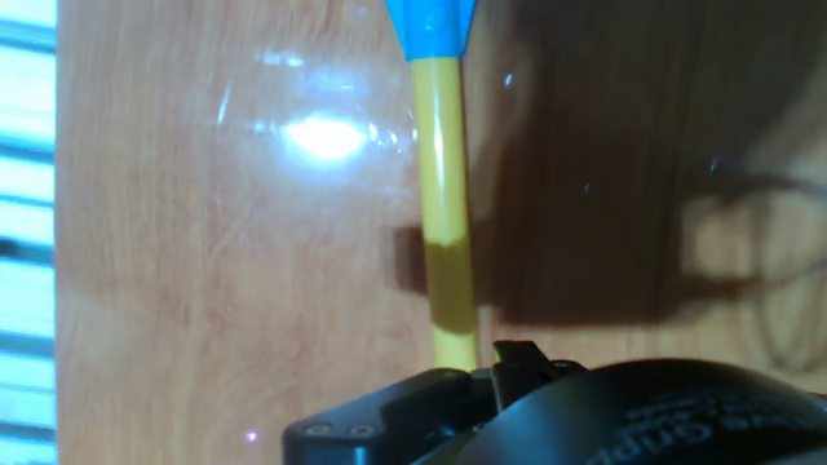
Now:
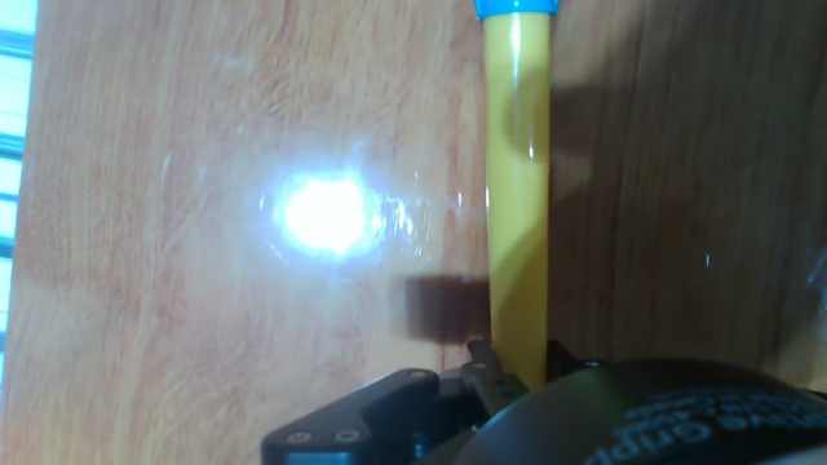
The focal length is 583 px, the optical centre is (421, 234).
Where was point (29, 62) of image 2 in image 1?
[52, 58]
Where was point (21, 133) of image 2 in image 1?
[50, 135]
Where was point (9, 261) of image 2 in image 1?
[51, 269]
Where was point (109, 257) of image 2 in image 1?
[155, 264]
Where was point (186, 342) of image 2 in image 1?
[240, 345]
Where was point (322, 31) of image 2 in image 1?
[370, 22]
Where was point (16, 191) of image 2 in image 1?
[50, 198]
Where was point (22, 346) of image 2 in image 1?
[73, 353]
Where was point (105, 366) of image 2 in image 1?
[159, 369]
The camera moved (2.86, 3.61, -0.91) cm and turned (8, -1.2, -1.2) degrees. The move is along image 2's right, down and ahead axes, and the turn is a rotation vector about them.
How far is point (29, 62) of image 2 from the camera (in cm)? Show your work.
In image 1: (52, 58)
Lens distortion: small
Without the rotation = (52, 58) rotated by (-8, 1.2, 1.2) degrees = (83, 138)
Shift in y = 138 − 62 = 76 px
Pixels from centre = 138 − 234 = -96 px
Depth = (focal length × move down − pixels from centre × move ahead) / shift = (583 × 3.61 − (-96) × (-0.91)) / 76 = (2104.63 − 87.36) / 76 = 2017.27 / 76 = 26.5 cm
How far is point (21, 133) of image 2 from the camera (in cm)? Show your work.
In image 1: (50, 135)
Lens distortion: small
Without the rotation = (50, 135) rotated by (-8, 1.2, 1.2) degrees = (73, 211)
Shift in y = 211 − 133 = 78 px
Pixels from centre = 211 − 234 = -23 px
Depth = (focal length × move down − pixels from centre × move ahead) / shift = (583 × 3.61 − (-23) × (-0.91)) / 78 = (2104.63 − 20.93) / 78 = 2083.7 / 78 = 26.7 cm
